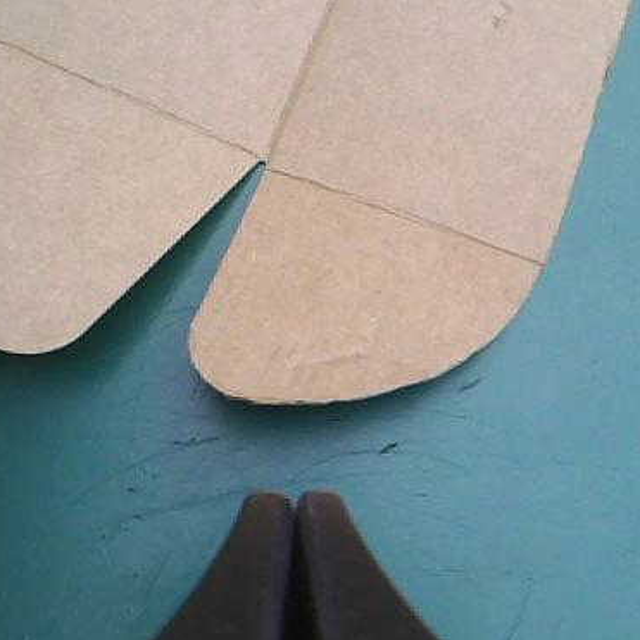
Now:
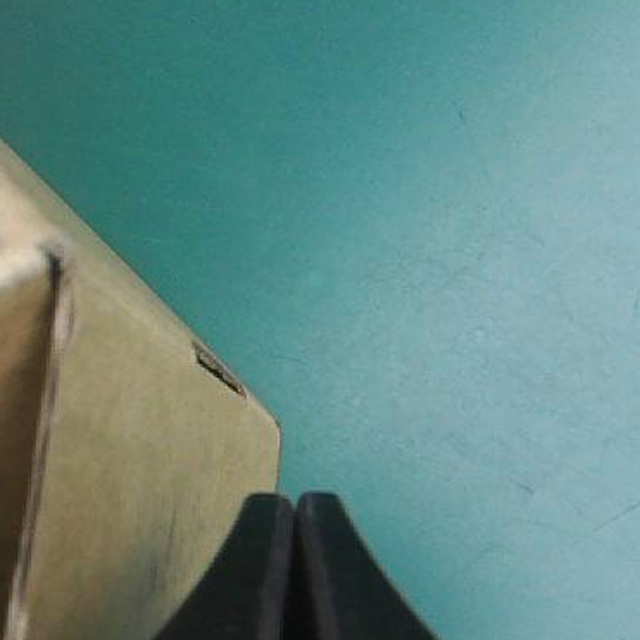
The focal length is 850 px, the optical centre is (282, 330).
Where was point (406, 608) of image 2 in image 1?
on the gripper
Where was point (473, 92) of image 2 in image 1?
out of view
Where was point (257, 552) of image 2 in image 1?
on the gripper
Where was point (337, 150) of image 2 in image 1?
out of view
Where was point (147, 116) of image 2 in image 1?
out of view
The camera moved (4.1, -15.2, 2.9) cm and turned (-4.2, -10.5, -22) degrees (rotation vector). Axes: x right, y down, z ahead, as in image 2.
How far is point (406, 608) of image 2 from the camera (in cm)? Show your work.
Match in image 1: it moves with the camera, so can't triangulate
Depth: about 8.9 cm
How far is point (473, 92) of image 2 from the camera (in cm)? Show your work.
Match in image 1: out of view, so can't triangulate
Depth: about 28.5 cm
